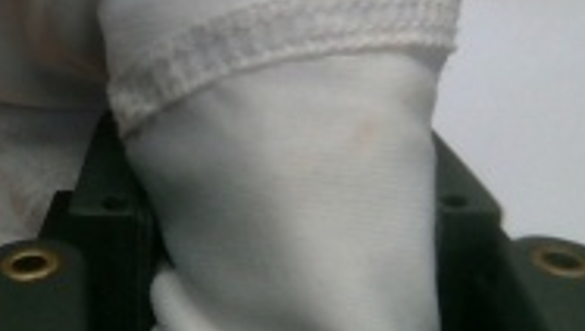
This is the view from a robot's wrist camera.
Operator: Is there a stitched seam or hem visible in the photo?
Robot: Yes, there is.
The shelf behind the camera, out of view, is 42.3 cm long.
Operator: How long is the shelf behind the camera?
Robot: The shelf behind the camera is 42.3 cm long.
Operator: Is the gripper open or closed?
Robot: Open, around the fabric.
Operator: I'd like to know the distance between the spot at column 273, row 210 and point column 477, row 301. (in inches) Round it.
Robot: 1 inch.
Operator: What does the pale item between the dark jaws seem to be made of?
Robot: Thin, soft fabric.
